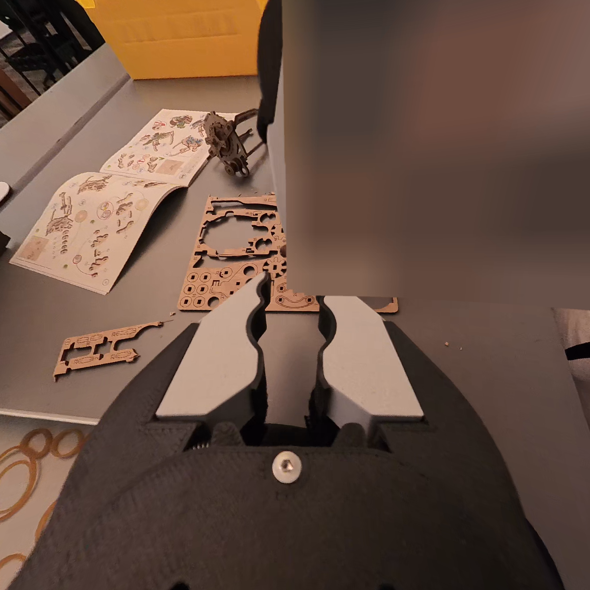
### What's the z-distance of the surface at 570,528 from the camera?
A. 23 cm B. 12 cm
B

### The surface at 26,233 — depth?
A. 15 cm B. 8 cm C. 5 cm D. 28 cm
D

### I'm trying to tell which is farther from the camera, the surface at 224,392 or the surface at 82,394.
A. the surface at 82,394 B. the surface at 224,392
A

### In this picture, how far from the camera is the surface at 461,352?
A. 17 cm B. 29 cm
A

### Please tell me the depth of the surface at 14,49 as seen from the camera.
A. 304 cm B. 131 cm C. 199 cm
A

### Estimate the distance from the camera to the surface at 431,312.
A. 18 cm B. 8 cm C. 5 cm D. 12 cm
A

### Compute the norm of the vector from the surface at 82,394 to the surface at 14,49.
A. 85 cm B. 157 cm C. 534 cm D. 290 cm
C

### How far is the surface at 461,352 from the surface at 431,312?
A. 2 cm B. 1 cm C. 3 cm D. 6 cm
C

